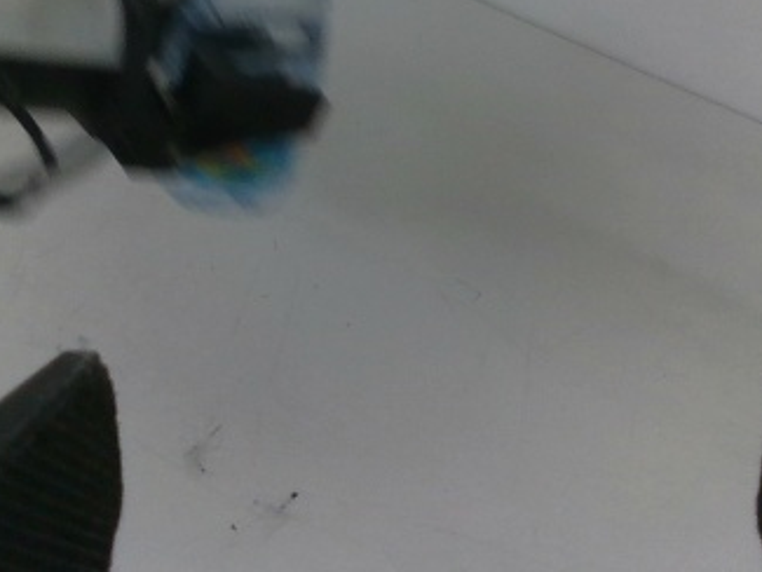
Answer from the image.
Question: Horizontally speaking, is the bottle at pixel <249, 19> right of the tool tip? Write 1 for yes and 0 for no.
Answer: 0

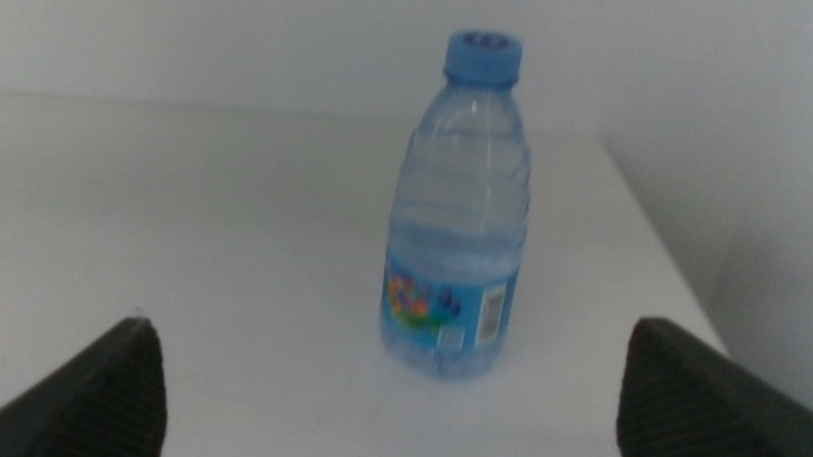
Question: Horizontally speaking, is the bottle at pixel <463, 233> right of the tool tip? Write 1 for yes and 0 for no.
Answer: 1

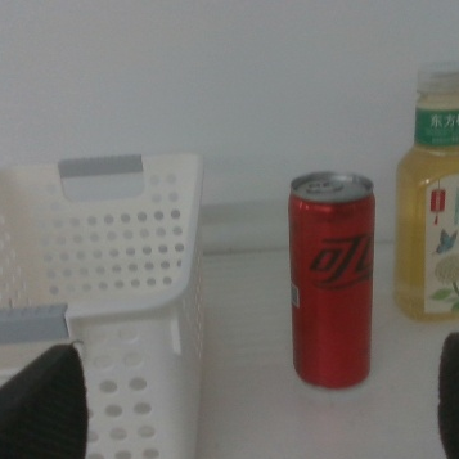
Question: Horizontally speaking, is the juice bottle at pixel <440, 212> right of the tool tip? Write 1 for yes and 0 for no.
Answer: 1

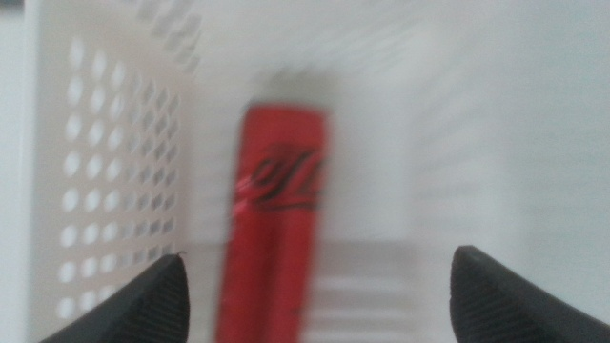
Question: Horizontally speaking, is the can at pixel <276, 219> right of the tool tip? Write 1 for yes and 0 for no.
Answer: 0

